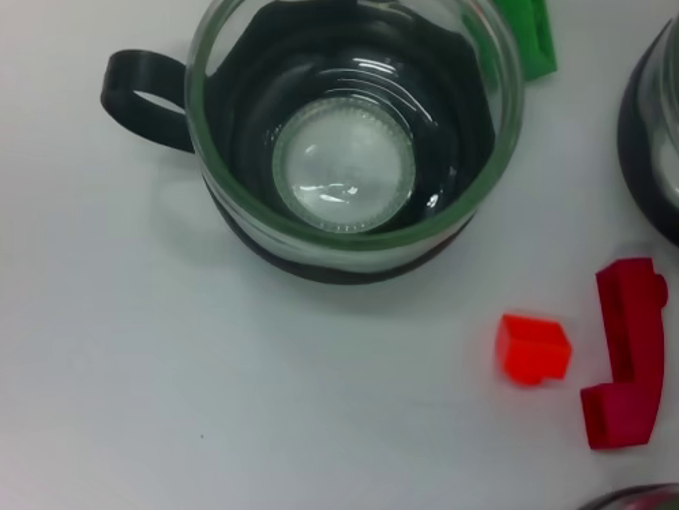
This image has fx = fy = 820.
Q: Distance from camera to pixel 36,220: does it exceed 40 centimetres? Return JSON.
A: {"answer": false}
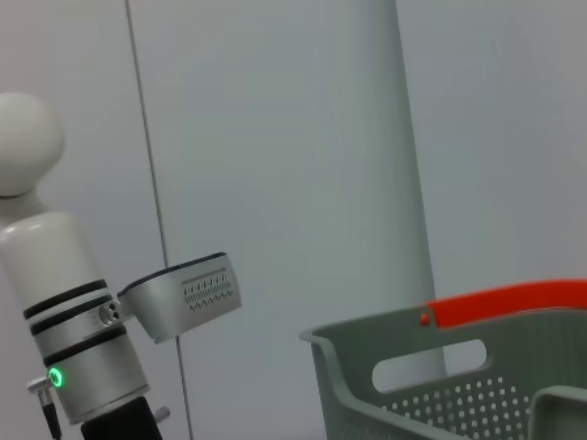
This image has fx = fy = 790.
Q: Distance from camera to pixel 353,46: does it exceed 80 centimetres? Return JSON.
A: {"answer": true}
